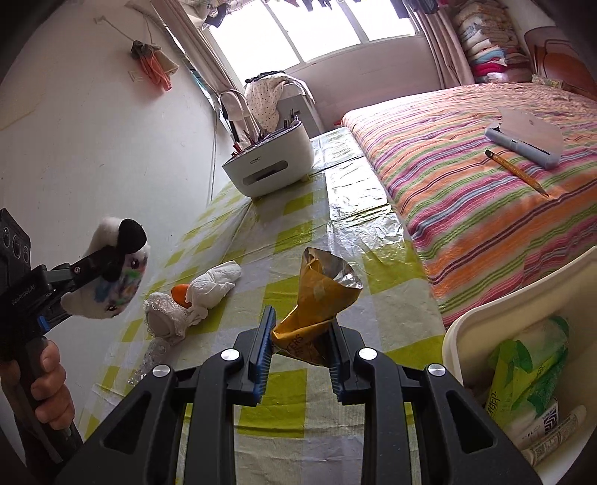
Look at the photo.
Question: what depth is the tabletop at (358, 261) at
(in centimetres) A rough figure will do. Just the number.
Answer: 23

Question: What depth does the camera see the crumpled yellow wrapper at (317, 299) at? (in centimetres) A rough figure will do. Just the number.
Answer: 9

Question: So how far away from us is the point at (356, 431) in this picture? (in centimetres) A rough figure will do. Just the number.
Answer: 11

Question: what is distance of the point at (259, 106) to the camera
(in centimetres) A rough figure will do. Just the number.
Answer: 170

